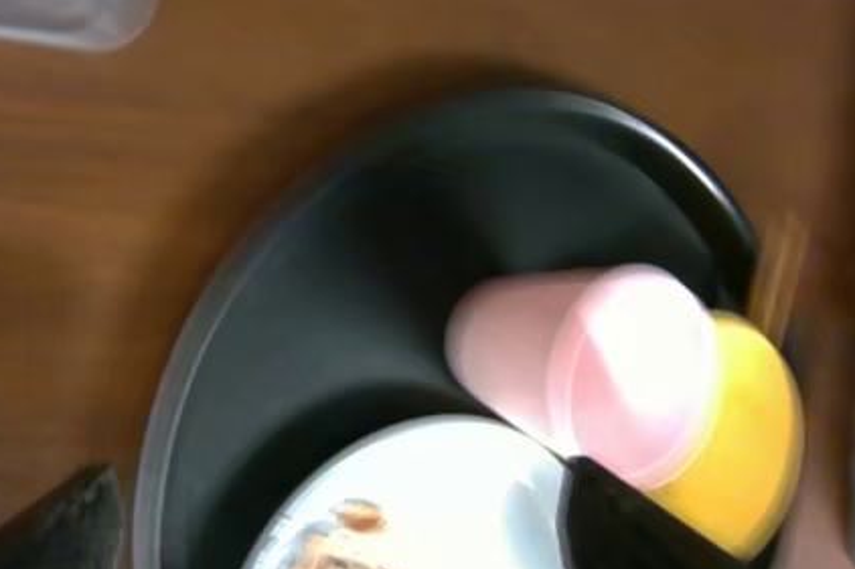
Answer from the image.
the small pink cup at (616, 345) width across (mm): 73
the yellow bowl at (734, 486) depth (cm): 32.6
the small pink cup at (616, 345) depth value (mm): 266
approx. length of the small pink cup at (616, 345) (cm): 10.7
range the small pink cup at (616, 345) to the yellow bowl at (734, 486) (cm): 13.0
